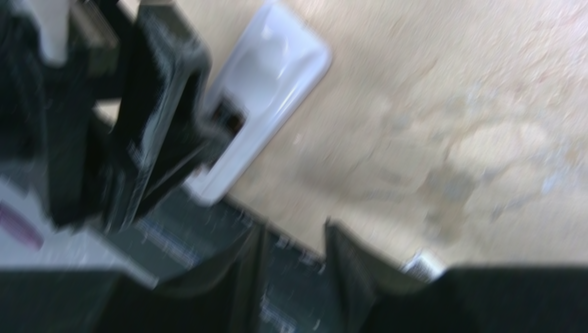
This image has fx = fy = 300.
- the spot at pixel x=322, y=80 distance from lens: 0.173m
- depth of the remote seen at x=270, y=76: 0.166m
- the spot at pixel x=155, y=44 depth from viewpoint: 0.077m
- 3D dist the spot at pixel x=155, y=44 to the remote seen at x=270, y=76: 0.093m
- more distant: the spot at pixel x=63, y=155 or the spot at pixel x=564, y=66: the spot at pixel x=564, y=66
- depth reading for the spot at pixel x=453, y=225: 0.168m
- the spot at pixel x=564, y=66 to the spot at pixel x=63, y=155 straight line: 0.197m
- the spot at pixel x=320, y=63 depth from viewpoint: 0.159m
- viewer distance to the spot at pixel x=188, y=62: 0.077m
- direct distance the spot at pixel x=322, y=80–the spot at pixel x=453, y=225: 0.111m
